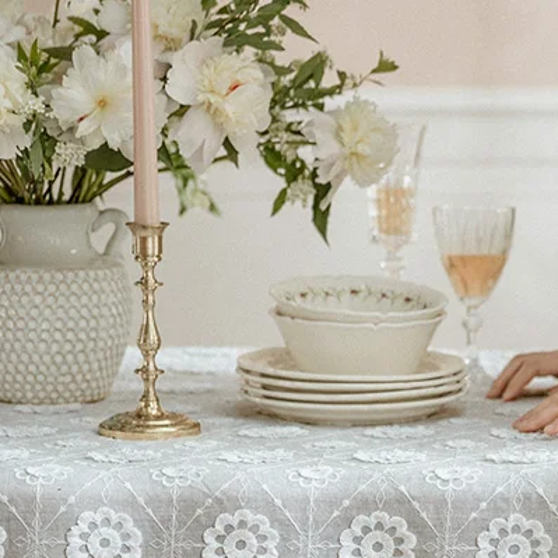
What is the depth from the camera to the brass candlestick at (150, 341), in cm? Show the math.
Opposite edges: (134, 224), (172, 438)
Physical size across the view ≈ 19.9 cm
Size in the image = √((172 − 134)² + (438 − 224)²) = 217 px
Focal length ≈ 3620 px
Depth = focal length × physical size / size in the image = 3620 × 19.9 / 217 = 332.0 cm
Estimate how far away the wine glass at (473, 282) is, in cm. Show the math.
Opposite edges: (473, 205), (473, 375)
Physical size across the view ≈ 17.2 cm
Size in the image = 375 − 205 = 170 px
Depth = focal length × physical size / size in the image = 3620 × 17.2 / 170 = 366.3 cm
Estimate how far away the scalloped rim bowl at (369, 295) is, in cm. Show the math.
Opposite edges: (272, 299), (446, 299)
Physical size across the view ≈ 16.8 cm
Size in the image = 446 − 272 = 174 px
Depth = focal length × physical size / size in the image = 3620 × 16.8 / 174 = 349.5 cm
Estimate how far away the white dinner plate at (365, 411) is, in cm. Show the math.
Opposite edges: (244, 400), (458, 404)
Physical size across the view ≈ 19.9 cm
Size in the image = √((458 − 244)² + (404 − 400)²) = 214 px
Depth = focal length × physical size / size in the image = 3620 × 19.9 / 214 = 336.6 cm
